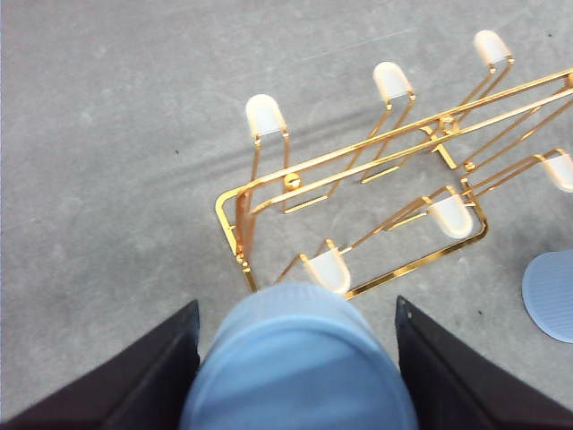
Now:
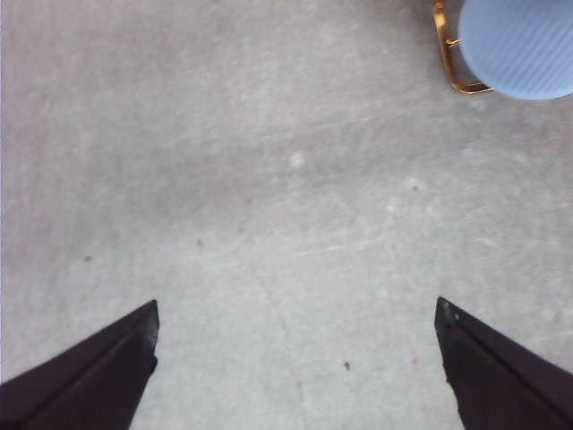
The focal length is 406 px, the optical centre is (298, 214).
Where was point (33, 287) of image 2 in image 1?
out of view
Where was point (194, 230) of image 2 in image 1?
out of view
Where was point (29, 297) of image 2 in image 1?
out of view
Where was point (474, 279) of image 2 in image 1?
out of view
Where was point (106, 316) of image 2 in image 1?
out of view
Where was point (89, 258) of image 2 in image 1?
out of view
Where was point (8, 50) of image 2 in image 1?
out of view
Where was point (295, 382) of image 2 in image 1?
out of view
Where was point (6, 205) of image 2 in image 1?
out of view
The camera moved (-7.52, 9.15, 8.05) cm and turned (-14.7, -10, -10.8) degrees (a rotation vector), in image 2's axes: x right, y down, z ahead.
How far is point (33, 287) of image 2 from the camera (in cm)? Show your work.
Match in image 1: out of view, so can't triangulate
Depth ~ 26.8 cm
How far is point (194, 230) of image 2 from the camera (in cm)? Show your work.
Match in image 1: out of view, so can't triangulate
Depth ~ 27.0 cm
